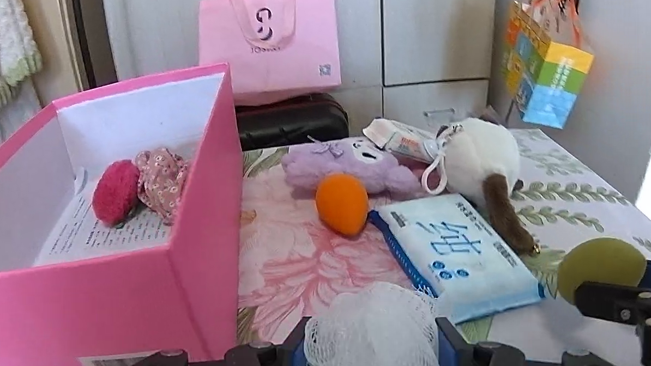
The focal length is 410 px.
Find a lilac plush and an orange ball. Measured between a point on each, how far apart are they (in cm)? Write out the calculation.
Lilac plush: at (359, 157), depth: about 34.3 cm
Orange ball: at (340, 196), depth: about 30.3 cm
Gap across the image: about 3.9 cm
Depth gap = 34.3 - 30.3 = 4.0 cm
Straight-line distance = sqrt(gap across the image^2 + depth gap^2) = sqrt(3.9^2 + 4.0^2) = 5.6 cm
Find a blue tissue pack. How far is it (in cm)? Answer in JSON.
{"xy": [452, 255], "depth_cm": 26.3}
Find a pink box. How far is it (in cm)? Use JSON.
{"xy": [43, 299], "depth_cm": 12.5}
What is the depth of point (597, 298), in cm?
17.6
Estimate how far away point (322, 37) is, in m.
0.830
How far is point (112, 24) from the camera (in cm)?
75.3
